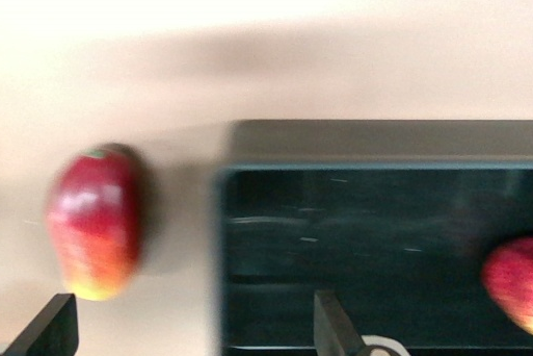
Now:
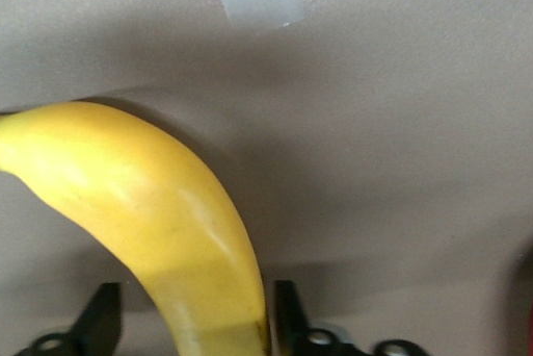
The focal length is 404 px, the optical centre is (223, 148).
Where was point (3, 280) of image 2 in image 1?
out of view
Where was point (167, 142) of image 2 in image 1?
out of view
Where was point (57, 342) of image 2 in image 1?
on the gripper
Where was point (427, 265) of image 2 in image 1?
[28, 164]
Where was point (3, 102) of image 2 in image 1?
out of view
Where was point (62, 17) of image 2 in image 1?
out of view
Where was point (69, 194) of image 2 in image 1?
out of view
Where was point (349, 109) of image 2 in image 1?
out of view
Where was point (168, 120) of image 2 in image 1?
out of view
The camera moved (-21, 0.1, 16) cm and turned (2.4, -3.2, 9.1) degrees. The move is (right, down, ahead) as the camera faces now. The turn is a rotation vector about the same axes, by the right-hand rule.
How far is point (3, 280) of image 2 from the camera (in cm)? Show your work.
In image 1: out of view, so can't triangulate
Depth ≈ 16.2 cm
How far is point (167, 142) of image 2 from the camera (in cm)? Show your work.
In image 1: out of view, so can't triangulate
Depth ≈ 12.7 cm
